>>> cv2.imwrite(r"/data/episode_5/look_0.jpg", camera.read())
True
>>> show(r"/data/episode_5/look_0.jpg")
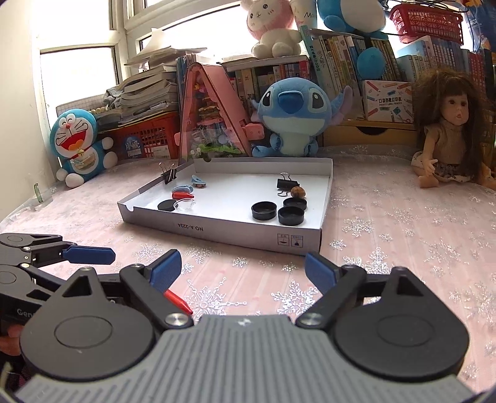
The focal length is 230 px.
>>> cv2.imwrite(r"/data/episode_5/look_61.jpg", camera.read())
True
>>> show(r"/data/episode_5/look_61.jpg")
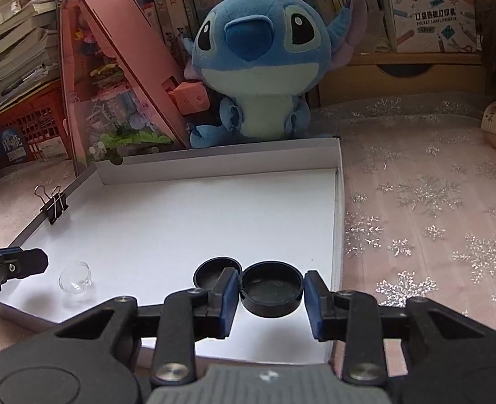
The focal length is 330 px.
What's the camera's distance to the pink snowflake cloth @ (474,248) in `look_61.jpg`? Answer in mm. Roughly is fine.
Approximately 196mm.
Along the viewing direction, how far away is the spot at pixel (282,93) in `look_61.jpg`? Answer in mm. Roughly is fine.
Approximately 317mm.
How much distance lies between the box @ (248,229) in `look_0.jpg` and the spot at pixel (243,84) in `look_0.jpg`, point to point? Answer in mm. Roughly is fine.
Approximately 440mm.
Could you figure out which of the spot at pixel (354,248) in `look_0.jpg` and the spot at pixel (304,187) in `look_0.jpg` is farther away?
The spot at pixel (304,187) in `look_0.jpg`.
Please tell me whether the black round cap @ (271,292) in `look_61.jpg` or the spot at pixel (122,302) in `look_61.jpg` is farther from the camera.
The black round cap @ (271,292) in `look_61.jpg`.
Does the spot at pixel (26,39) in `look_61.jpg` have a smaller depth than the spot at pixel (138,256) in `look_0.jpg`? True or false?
False.
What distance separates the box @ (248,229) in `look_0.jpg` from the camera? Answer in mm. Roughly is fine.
Approximately 238mm.
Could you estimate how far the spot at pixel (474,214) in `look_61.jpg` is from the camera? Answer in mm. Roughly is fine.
Approximately 222mm.
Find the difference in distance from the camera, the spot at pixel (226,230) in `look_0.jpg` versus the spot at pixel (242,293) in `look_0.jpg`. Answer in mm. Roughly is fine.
Approximately 55mm.
